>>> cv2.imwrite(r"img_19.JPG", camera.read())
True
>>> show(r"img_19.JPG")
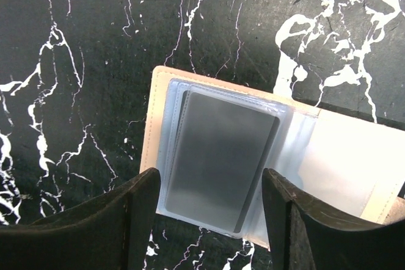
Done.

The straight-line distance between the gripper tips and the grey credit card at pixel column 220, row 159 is 1.9 centimeters.
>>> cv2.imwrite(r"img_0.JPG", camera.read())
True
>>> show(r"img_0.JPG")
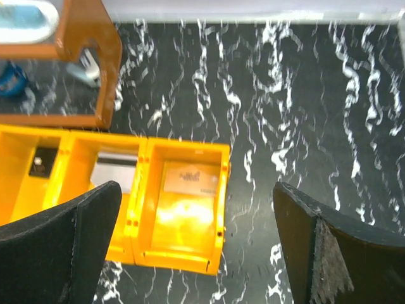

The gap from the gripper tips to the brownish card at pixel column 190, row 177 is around 30.4 centimeters.
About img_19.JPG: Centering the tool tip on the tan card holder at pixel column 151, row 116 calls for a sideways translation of 3.7 centimeters left.
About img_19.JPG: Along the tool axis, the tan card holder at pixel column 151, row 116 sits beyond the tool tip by 3.9 centimeters.
